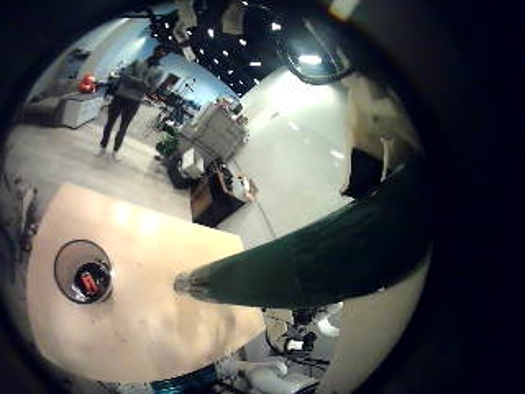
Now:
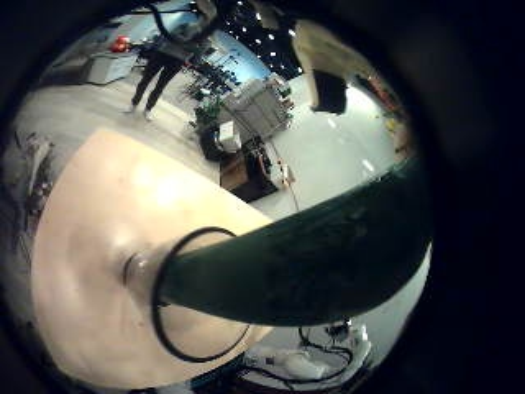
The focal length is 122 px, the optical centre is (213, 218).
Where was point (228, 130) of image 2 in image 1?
[190, 158]
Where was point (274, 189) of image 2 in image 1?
[241, 203]
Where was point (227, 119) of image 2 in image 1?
[187, 147]
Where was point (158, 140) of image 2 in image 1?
[127, 178]
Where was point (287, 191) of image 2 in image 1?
[253, 202]
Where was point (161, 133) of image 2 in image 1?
[131, 171]
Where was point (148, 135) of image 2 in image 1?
[119, 175]
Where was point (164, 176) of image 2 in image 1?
[109, 215]
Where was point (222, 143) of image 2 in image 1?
[186, 171]
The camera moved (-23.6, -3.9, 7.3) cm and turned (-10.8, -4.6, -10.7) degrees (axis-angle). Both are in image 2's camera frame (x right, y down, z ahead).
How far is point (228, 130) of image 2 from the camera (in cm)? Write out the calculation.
In image 1: (190, 158)
Lens distortion: too large to triangulate
Depth by eye ≈ 149.1 cm
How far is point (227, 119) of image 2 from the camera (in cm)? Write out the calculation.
In image 1: (187, 147)
Lens distortion: too large to triangulate
Depth by eye ≈ 156.5 cm
